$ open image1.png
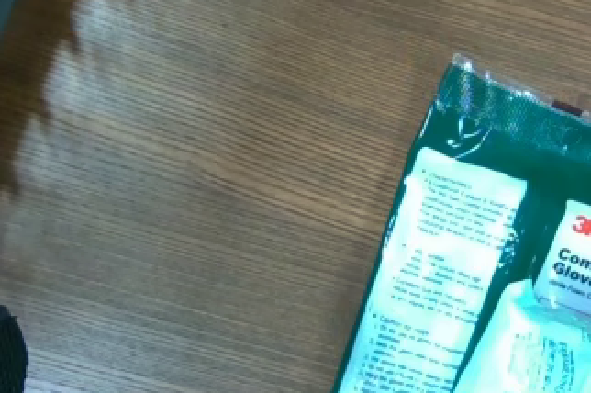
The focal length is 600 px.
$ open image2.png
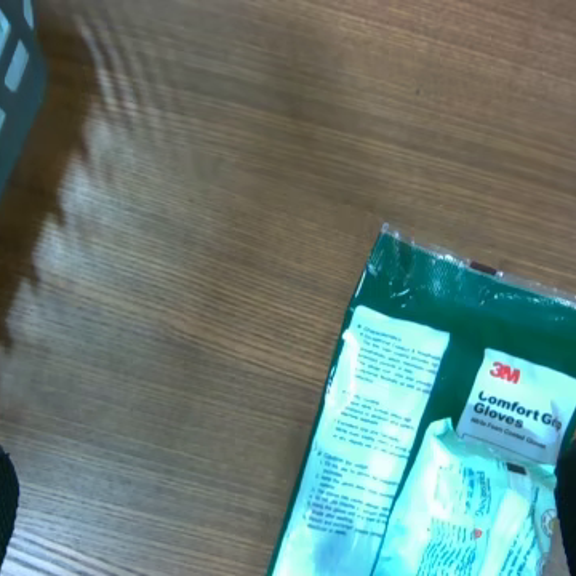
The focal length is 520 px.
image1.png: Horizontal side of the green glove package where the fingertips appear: left
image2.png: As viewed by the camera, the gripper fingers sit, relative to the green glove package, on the left.
